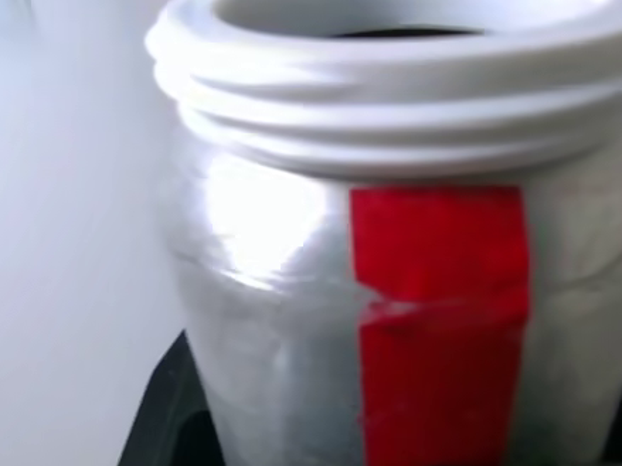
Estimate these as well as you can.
1. How far away from the viewer does point (347,456) sit?
[A] 6 cm
[B] 1 cm
[C] 2 cm
[D] 3 cm
[A] 6 cm
2. How far away from the viewer does point (213,442) sit?
[A] 25 cm
[B] 15 cm
[C] 5 cm
[D] 9 cm
[D] 9 cm
3. How far away from the viewer does point (370,412) sit?
[A] 12 cm
[B] 2 cm
[C] 6 cm
[D] 3 cm
[C] 6 cm
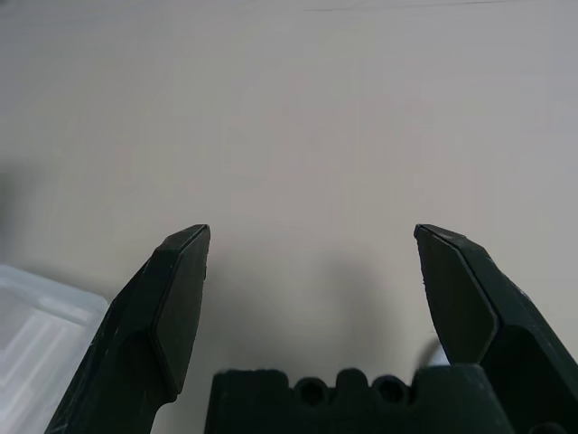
4. How far away from the viewer does point (372,371) sit?
[A] 15 cm
[B] 29 cm
[A] 15 cm
5. How far away from the viewer does point (443,277) sit?
[A] 10 cm
[B] 21 cm
[A] 10 cm
6. How far away from the viewer does point (463,361) sit?
[A] 9 cm
[B] 19 cm
[A] 9 cm
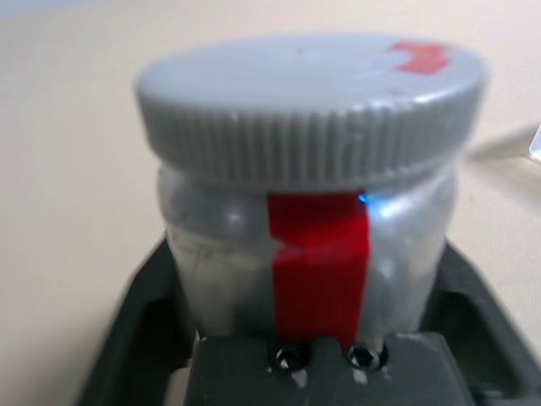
7. How far away from the viewer does point (308,307) sit?
[A] 9 cm
[B] 6 cm
[B] 6 cm
8. How far away from the viewer does point (133,301) sit?
[A] 8 cm
[B] 4 cm
[C] 2 cm
[A] 8 cm
9. How far away from the viewer does point (343,285) sit?
[A] 3 cm
[B] 6 cm
[B] 6 cm
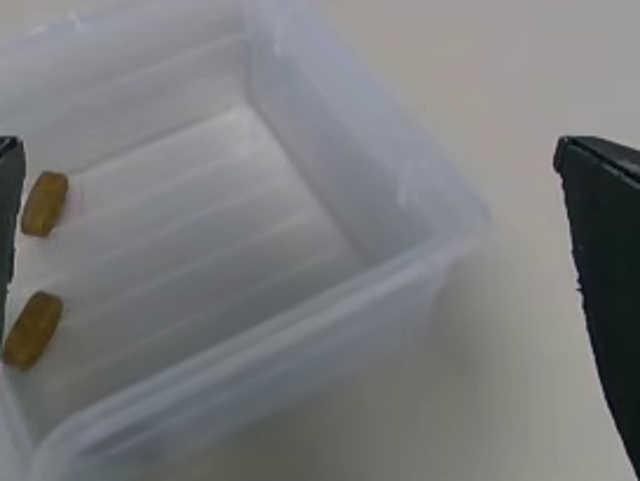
10. How far away from the viewer does the medicine at (45,205) sit?
[A] 7 cm
[B] 12 cm
[C] 23 cm
[C] 23 cm
11. How far away from the viewer does point (465,416) sit?
[A] 21 cm
[B] 33 cm
[A] 21 cm
12. How far away from the viewer does point (498,369) sit?
[A] 13 cm
[B] 22 cm
[B] 22 cm
